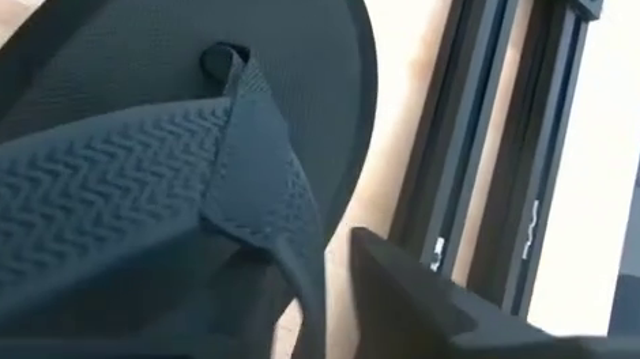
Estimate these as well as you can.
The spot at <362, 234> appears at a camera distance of 10.2 cm.
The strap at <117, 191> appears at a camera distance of 7.6 cm.
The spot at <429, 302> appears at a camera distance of 7.0 cm.
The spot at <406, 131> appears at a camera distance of 19.7 cm.
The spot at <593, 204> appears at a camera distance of 28.7 cm.
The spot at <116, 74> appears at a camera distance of 11.3 cm.
